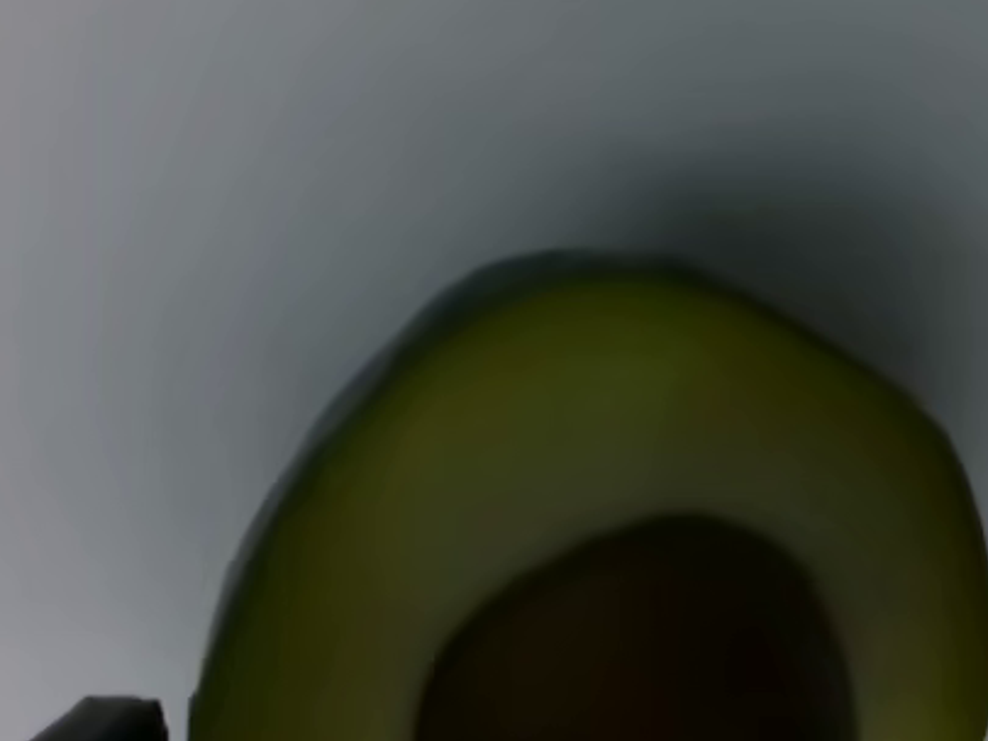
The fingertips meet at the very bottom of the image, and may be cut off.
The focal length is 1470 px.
> What's the horizontal offset of the halved avocado @ (601, 634) from the tool tip in this view (millimetres)? A rough figure will do. Reply in plain English.
About 4 mm to the left, I think.
> how about the halved avocado @ (601, 634), up or down from the tool axis in the gripper cam? Reply in plain English.
Needs to go up.
